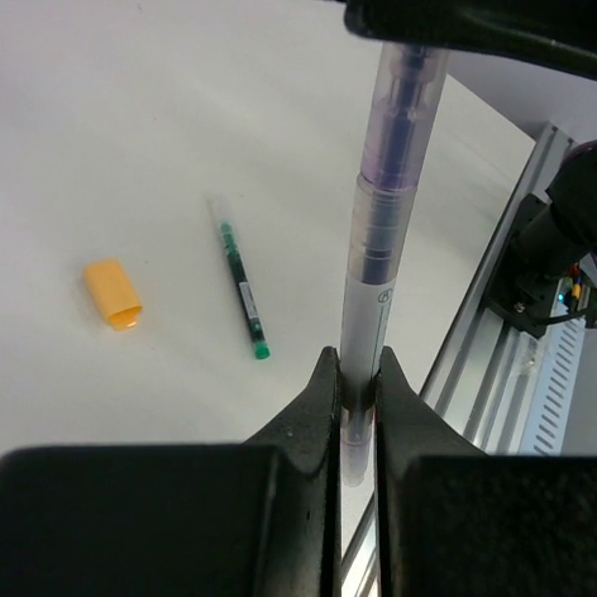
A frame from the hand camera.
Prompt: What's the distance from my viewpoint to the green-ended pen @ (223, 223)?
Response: 39.0 cm.

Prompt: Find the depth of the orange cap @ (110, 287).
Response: 31.0 cm.

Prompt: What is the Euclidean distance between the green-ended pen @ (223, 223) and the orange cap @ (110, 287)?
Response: 10.7 cm.

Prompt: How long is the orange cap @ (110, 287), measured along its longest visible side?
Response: 4.6 cm.

